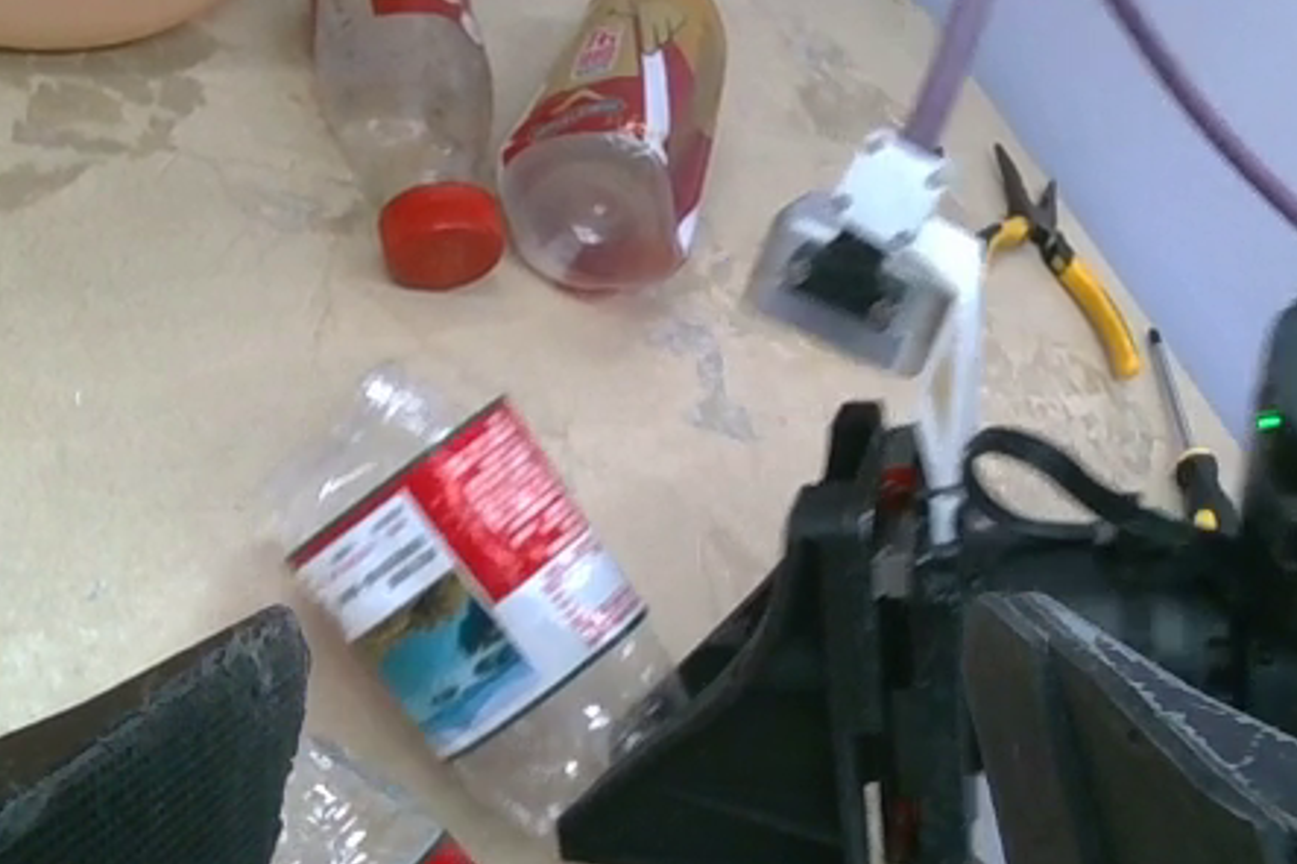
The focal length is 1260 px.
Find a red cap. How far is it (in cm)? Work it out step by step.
Pixel: (443, 229)
Opposite edges: (383, 242), (502, 230)
Apparent size = sqrt((502 - 383)**2 + (242 - 230)**2) = 120 px
Actual size ~ 3.9 cm
Distance = focal length * actual size / apparent size = 1260 * 3.9 / 120 = 41.0 cm
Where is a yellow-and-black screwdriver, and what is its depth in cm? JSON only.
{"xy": [1201, 475], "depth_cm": 63.3}
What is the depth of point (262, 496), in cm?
35.8
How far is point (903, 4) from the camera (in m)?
0.790
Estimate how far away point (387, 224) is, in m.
0.416
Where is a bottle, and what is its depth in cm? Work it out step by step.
Pixel: (399, 54)
Opposite edges: (320, 103), (489, 84)
Apparent size = sqrt((489 - 320)**2 + (103 - 84)**2) = 170 px
Actual size ~ 5.9 cm
Distance = focal length * actual size / apparent size = 1260 * 5.9 / 170 = 43.7 cm
